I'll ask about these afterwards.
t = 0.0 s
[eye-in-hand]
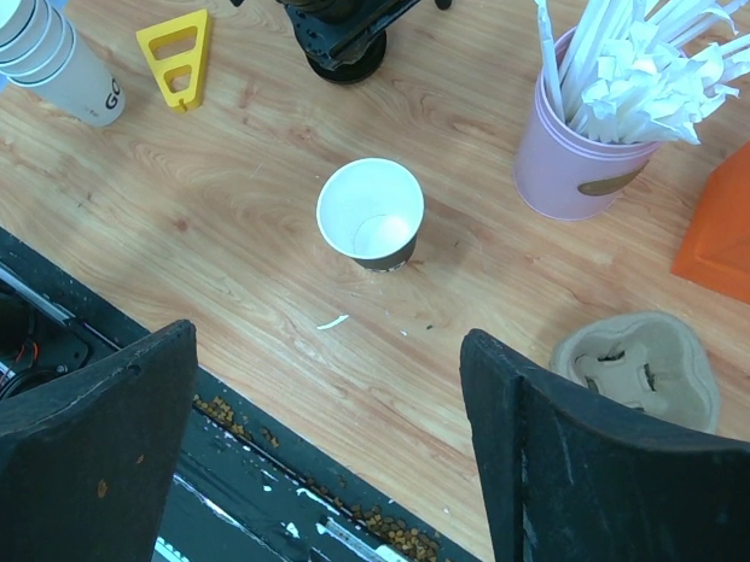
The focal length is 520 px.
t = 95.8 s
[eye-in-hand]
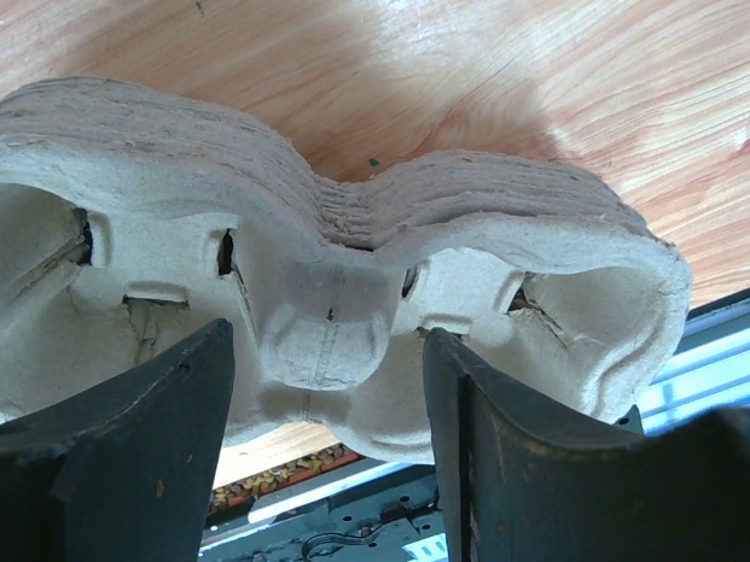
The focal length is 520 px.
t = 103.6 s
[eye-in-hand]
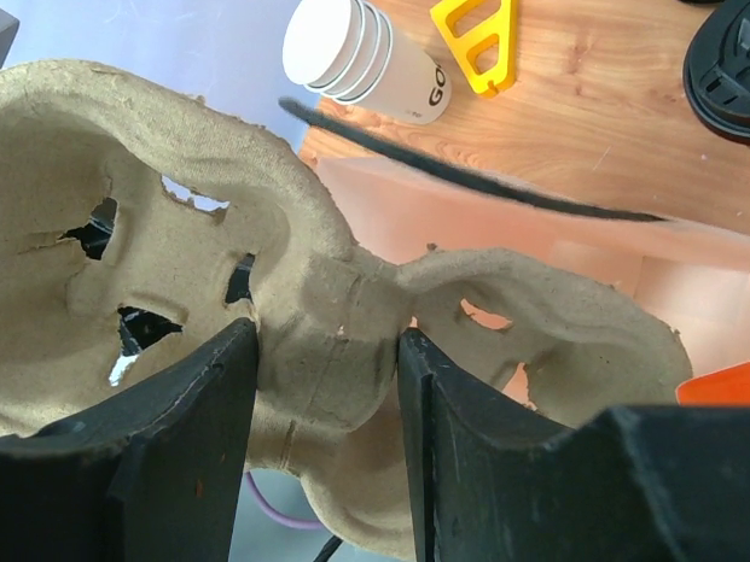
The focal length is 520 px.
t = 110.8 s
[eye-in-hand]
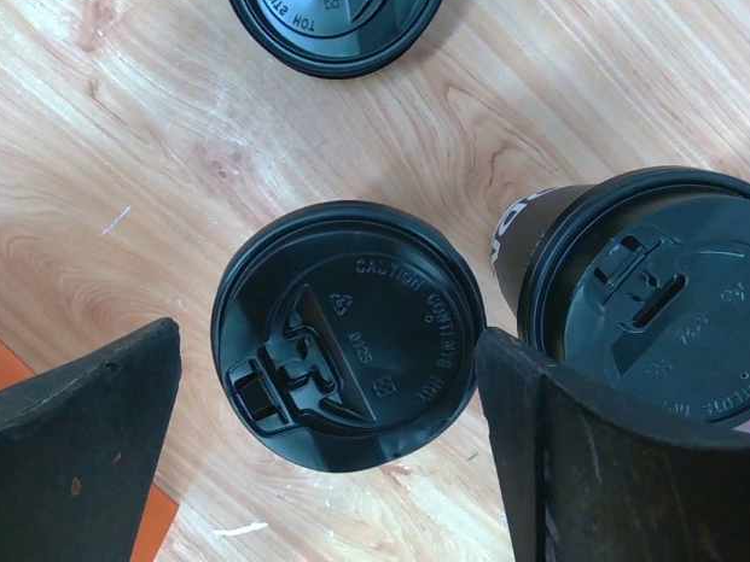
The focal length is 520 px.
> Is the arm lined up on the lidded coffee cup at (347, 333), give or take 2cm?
yes
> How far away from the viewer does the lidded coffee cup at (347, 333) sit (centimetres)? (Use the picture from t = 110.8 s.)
15.8cm
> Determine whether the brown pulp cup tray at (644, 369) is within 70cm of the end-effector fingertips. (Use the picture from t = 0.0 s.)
yes
